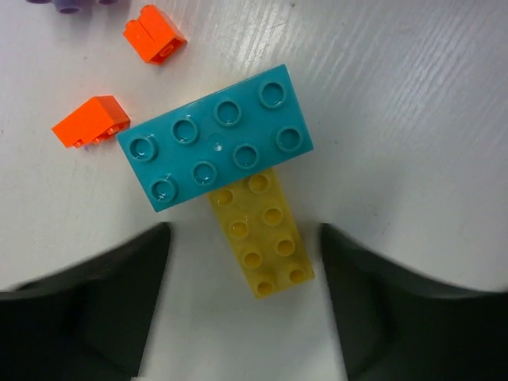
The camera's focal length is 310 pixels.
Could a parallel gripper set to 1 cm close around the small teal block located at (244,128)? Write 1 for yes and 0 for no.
0
